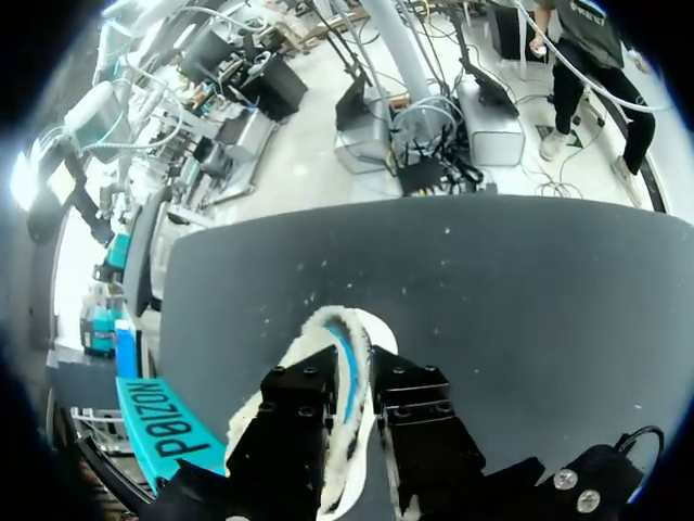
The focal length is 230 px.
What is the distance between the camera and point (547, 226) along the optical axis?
145mm

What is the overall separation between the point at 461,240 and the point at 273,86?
6.667ft

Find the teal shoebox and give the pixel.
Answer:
(162, 428)

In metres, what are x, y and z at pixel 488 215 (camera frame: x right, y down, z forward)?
(0.118, -0.045, 0.173)

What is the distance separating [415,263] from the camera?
0.637 feet

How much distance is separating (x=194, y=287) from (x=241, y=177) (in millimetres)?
1591

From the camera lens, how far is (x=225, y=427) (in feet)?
0.861

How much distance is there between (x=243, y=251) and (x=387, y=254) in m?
0.219

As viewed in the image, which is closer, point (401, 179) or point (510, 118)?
point (510, 118)

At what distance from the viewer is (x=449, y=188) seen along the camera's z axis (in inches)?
32.28

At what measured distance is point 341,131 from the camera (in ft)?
2.887

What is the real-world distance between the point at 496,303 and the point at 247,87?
218.6 cm

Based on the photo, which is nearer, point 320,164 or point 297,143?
point 320,164

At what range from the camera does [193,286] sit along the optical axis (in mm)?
376

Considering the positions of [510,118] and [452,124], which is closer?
[510,118]

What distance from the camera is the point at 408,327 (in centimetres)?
18.5

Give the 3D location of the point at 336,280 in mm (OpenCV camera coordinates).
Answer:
(-17, 13, 226)

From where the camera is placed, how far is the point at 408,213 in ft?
0.683
